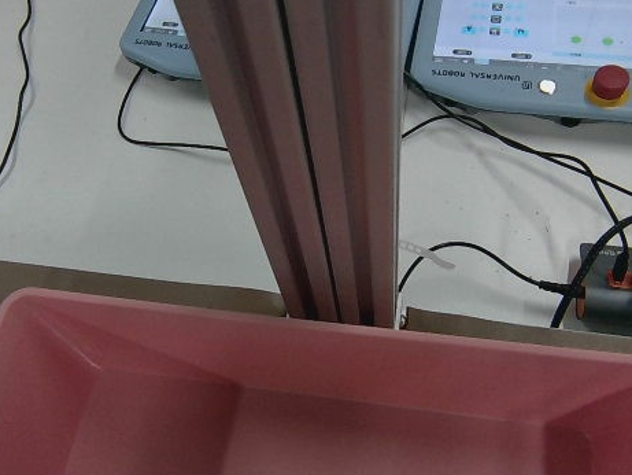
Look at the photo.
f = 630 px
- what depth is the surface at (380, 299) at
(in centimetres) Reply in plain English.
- Along the camera's viewing axis, the surface at (380, 299) is 32.9 cm out.
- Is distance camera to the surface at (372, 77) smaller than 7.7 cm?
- nope
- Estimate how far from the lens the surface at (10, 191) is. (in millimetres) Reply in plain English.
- Relative to the camera, the surface at (10, 191) sits at a depth of 625 mm.
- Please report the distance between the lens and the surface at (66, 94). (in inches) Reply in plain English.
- Along the camera's viewing axis, the surface at (66, 94) is 26.8 in out.
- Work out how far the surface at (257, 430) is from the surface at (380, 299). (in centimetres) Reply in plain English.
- Measured in 3D, the distance from the surface at (257, 430) to the surface at (380, 299) is 11.7 cm.
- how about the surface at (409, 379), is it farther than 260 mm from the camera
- yep
